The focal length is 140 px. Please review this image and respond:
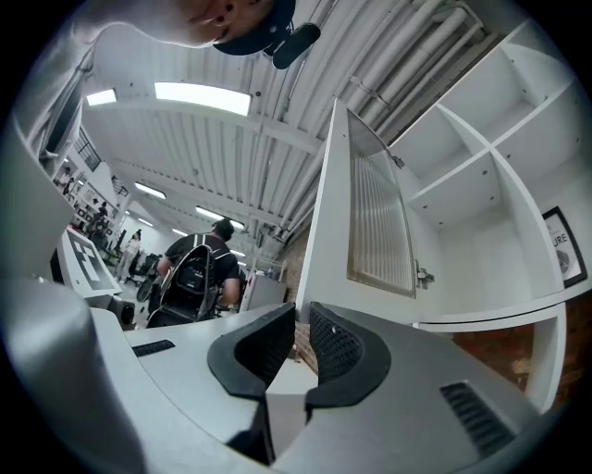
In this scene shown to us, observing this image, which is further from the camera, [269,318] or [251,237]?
[251,237]

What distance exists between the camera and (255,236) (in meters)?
3.93

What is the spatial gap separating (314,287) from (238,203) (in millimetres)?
3196

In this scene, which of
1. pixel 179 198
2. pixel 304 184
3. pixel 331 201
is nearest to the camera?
pixel 331 201

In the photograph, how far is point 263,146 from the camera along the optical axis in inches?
64.06

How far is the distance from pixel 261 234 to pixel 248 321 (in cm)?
360.5

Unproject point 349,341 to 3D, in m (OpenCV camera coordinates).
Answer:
(0.025, 0.056, 0.062)

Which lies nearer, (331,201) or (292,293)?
(331,201)

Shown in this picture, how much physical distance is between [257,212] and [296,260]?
4.689 ft

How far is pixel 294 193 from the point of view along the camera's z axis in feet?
7.54

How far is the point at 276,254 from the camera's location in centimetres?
396.7

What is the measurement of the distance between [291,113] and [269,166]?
851 mm

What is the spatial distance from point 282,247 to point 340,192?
354.3cm

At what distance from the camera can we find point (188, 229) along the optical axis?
4.04 m

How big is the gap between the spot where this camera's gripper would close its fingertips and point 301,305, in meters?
0.01

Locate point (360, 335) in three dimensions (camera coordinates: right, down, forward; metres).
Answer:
(0.030, 0.051, 0.059)

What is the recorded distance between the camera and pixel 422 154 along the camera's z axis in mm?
425

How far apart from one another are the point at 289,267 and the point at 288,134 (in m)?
2.12

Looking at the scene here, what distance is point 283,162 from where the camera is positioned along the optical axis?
181.8 cm

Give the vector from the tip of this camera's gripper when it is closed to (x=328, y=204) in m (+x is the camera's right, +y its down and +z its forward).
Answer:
(0.036, -0.087, 0.043)

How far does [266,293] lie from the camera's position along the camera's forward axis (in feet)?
6.45

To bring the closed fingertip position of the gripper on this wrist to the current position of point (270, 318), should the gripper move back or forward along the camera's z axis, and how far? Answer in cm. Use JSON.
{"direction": "back", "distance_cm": 2.7}

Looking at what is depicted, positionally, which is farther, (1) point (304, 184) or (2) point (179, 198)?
(2) point (179, 198)

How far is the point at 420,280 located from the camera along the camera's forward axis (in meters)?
0.24

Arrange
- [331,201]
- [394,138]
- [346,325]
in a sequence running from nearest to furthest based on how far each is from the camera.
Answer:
[346,325] → [331,201] → [394,138]

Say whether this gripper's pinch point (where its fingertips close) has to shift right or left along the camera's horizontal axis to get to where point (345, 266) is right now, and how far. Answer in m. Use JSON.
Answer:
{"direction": "right", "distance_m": 0.052}

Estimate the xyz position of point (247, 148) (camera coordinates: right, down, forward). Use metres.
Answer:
(-0.753, -1.201, 1.684)
